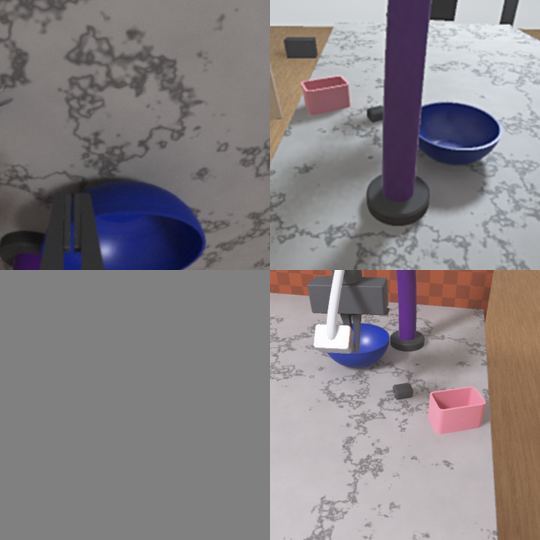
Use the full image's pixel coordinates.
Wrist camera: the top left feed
What is the distance between the camera and the bowl @ 138,235 in metres? Digits only.
=> 0.332
What is the distance between the camera and the surface at 262,191 in metres? Digits only.
=> 0.321
What is the distance between the camera and the surface at 88,174 in metres? Digits only.
=> 0.273
What is the distance between the camera and the surface at 11,188 in metres? Digits only.
=> 0.278
What is the distance between the camera and the surface at 181,59 in metres? Digits only.
=> 0.204
What is the distance between the camera and the surface at 254,17 in metres? Digits only.
=> 0.187
The surface at 198,251 — depth in metres? Digits only.
=> 0.273
Is it more than 0.1 m from the camera to the surface at 234,147?
=> yes
